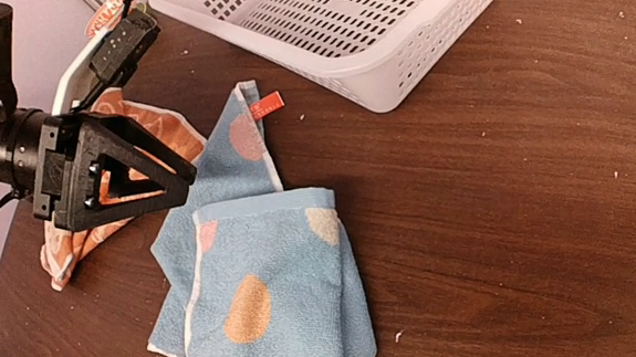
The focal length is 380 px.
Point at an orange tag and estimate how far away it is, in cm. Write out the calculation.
Position in the image: (271, 103)
Edge pixels: (252, 113), (282, 97)
Size in pixels = sqrt((282 - 252)^2 + (113 - 97)^2) = 34 px
Real size ≈ 3.1 cm
Depth = focal length * real size / size in pixels = 380 * 3.1 / 34 = 34.6 cm
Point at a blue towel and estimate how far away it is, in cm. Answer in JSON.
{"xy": [263, 313], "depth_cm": 23.4}
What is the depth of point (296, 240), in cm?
24.0
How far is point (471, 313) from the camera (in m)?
0.231
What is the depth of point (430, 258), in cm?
25.1
